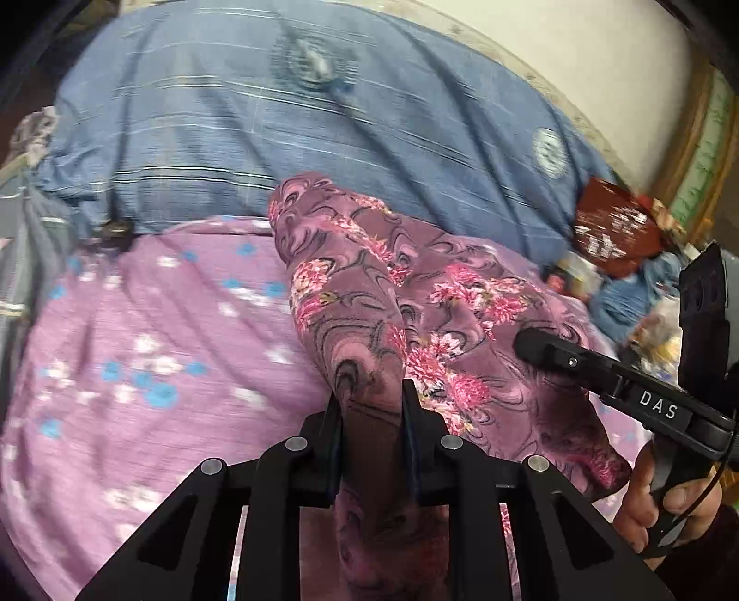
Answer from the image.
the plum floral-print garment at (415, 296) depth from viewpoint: 20 cm
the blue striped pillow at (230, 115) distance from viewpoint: 28 cm
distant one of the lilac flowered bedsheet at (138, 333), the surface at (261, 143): the surface at (261, 143)
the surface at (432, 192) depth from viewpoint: 41 cm
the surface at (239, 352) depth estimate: 24 cm
